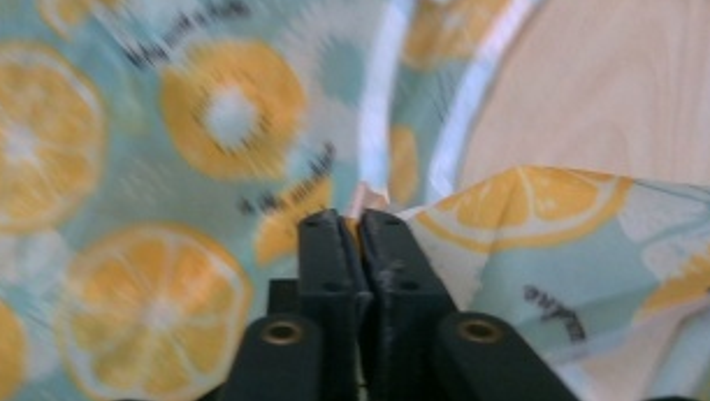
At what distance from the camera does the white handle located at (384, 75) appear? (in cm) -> Close to 15.8 centimetres.
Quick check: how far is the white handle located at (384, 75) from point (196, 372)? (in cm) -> It's about 10.1 centimetres.
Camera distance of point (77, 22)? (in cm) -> Around 14.7 centimetres.
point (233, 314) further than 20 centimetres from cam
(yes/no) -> no
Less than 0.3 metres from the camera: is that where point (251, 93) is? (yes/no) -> yes
